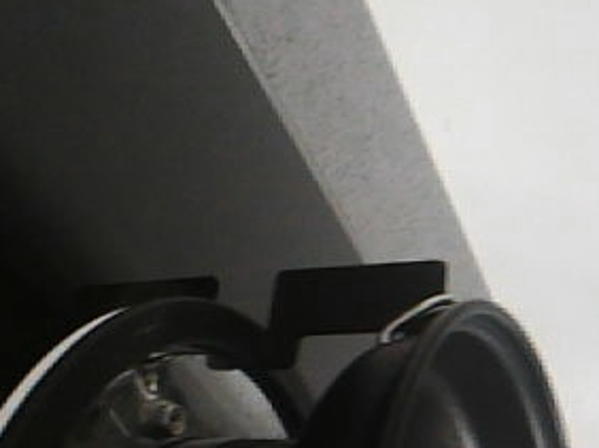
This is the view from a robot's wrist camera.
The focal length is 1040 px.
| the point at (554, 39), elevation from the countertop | 6.8 cm |
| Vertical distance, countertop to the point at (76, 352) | 1.6 cm |
